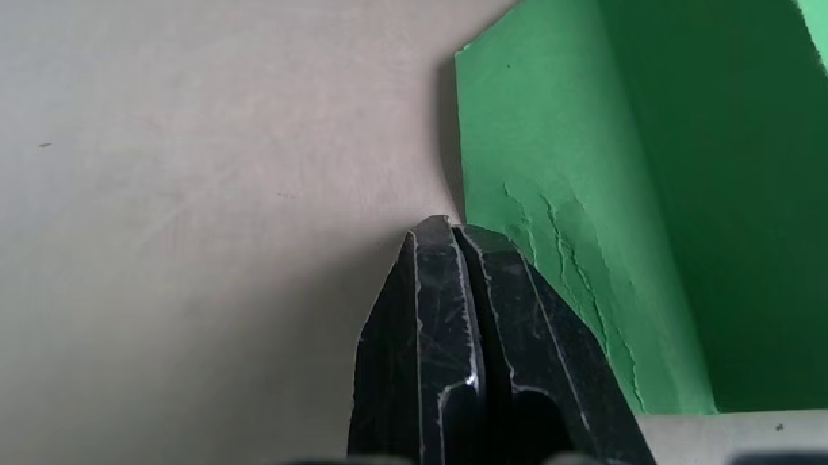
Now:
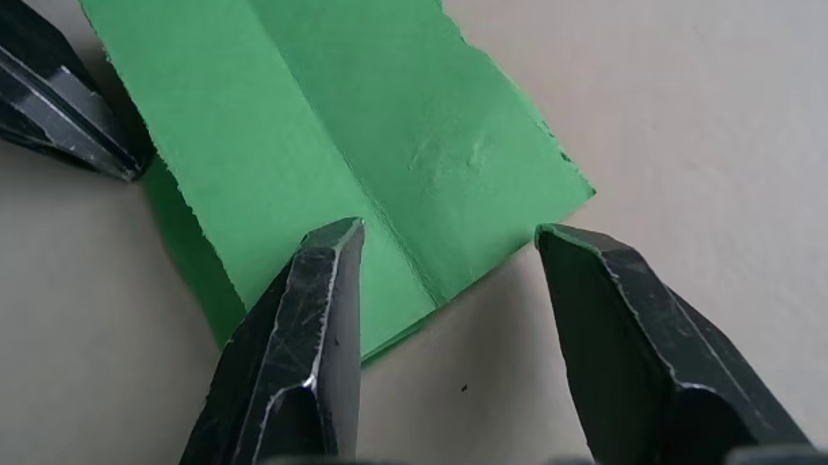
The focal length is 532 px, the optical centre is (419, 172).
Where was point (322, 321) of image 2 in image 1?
on the gripper
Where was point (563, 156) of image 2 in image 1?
out of view
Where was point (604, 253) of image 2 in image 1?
on the gripper
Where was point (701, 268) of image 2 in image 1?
out of view
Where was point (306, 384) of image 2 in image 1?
on the gripper
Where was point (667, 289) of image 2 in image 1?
on the gripper
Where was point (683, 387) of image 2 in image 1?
on the gripper
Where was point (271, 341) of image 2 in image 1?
on the gripper
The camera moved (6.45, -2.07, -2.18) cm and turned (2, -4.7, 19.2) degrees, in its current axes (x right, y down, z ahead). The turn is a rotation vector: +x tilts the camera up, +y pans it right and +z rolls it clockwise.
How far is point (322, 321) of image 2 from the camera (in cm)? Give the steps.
In image 1: it moves with the camera, so can't triangulate
Estimated depth ~ 6.6 cm
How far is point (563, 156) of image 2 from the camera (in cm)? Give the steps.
In image 1: out of view, so can't triangulate
Estimated depth ~ 11.7 cm
